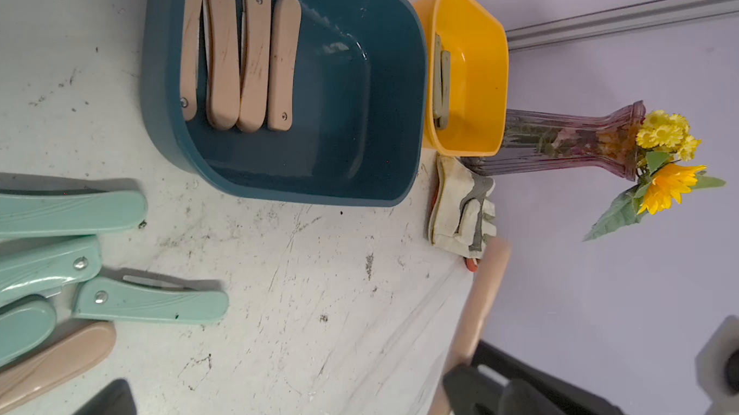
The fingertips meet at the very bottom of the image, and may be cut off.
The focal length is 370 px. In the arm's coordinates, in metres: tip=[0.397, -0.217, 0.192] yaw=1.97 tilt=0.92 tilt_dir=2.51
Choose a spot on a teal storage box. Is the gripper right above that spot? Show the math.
Teal storage box: at (347, 156)
Going straight down, the gripper lands at: (101, 282)
Offset right in the image ≈ 0.219 m
Offset up in the image ≈ 0.072 m
Image right, in the arm's axes = (cos(yaw), sin(yaw)) = (cos(1.97), sin(1.97)) = (-0.389, 0.921)
Image up, in the arm's axes = (-sin(yaw), cos(yaw)) = (-0.921, -0.389)
Move = offset right * image right + offset up * image up = 0.219 * (-0.389, 0.921) + 0.072 * (-0.921, -0.389) = (-0.152, 0.174) m
Goal = tip + move = (0.397, -0.217) + (-0.152, 0.174) = (0.245, -0.043) m
Distance to move = sqrt((-0.152)^2 + 0.174^2) = 0.231 m
Lined up (within 0.02 m)? 0.231 >= 0.02, so no
